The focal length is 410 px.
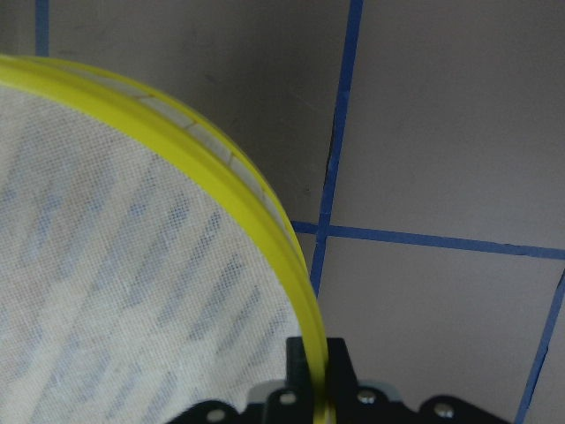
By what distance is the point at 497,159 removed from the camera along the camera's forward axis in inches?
13.82

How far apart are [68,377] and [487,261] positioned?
34.3 cm

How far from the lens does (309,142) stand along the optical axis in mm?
340

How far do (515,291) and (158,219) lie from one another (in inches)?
14.11

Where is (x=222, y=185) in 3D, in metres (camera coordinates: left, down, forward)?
(0.018, -0.007, 0.111)

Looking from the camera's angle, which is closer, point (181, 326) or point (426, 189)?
point (181, 326)

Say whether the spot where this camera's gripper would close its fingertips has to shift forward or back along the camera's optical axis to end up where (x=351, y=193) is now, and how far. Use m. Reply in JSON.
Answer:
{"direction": "forward", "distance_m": 0.193}

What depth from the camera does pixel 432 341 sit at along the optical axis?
1.284 feet

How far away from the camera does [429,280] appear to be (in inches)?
14.79

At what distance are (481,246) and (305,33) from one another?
0.241m

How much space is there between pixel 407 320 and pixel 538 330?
0.131 m

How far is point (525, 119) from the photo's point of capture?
1.128 feet

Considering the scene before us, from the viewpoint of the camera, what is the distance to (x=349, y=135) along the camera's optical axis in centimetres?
34.0

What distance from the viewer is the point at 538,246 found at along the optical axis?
373 mm

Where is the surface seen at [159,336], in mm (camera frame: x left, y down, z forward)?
(51, 51, 163)

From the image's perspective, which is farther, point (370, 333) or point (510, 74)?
point (370, 333)

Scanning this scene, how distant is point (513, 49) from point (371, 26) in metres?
0.119

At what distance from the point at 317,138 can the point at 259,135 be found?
0.156 feet

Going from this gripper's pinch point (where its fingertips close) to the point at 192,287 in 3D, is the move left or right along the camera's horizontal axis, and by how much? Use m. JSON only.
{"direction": "left", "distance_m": 0.047}

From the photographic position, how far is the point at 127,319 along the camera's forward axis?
0.531 feet

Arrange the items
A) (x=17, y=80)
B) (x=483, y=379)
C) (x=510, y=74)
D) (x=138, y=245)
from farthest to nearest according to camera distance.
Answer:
1. (x=483, y=379)
2. (x=510, y=74)
3. (x=138, y=245)
4. (x=17, y=80)

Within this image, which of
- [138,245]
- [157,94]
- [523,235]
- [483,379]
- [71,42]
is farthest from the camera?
[483,379]

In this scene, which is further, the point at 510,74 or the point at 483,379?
the point at 483,379

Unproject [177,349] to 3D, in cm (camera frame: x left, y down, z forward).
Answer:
(4.4, 5.6, 16.4)

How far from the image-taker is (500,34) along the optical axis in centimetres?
32.6

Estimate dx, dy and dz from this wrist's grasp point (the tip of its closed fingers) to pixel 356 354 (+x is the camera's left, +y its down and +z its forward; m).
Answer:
(-0.055, 0.079, 0.231)

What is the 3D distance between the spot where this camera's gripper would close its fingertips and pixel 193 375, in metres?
0.051
